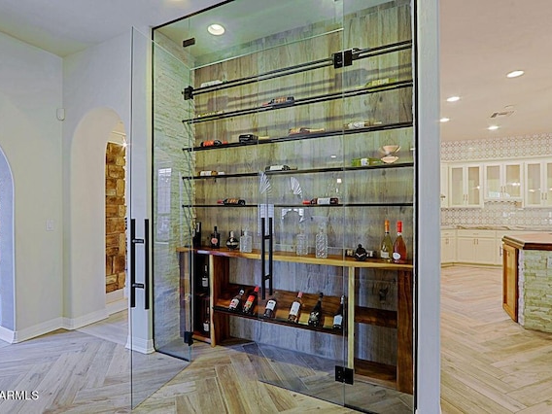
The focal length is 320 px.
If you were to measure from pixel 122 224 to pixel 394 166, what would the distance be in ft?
13.5

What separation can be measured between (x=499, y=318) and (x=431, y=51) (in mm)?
3556

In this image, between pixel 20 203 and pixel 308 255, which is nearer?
pixel 308 255

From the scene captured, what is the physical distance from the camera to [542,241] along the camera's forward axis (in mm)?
3715

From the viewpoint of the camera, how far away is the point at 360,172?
2.68 metres

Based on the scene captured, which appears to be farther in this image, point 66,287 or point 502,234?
point 502,234

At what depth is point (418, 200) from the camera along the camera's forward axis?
2037 mm

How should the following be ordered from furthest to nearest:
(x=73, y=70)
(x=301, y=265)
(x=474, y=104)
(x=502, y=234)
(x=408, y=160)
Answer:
(x=502, y=234), (x=474, y=104), (x=73, y=70), (x=301, y=265), (x=408, y=160)

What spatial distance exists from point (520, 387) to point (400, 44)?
2763mm

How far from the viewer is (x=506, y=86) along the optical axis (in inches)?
164

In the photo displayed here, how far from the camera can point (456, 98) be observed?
4629 mm

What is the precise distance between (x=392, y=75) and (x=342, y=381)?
2.37m

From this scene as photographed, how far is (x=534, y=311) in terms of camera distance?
11.9 feet

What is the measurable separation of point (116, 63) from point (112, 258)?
2.67m

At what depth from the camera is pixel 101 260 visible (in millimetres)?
4047

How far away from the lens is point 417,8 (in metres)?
2.05

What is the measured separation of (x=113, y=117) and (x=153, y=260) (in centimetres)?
207

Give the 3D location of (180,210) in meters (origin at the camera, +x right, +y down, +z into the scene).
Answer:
(-0.94, 0.03, 3.18)

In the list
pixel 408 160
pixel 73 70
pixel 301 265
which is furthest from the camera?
pixel 73 70

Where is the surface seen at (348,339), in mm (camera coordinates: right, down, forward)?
(547, 1002, 2441)

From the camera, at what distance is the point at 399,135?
8.28 feet

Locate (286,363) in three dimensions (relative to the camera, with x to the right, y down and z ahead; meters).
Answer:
(0.09, 1.38, 2.83)
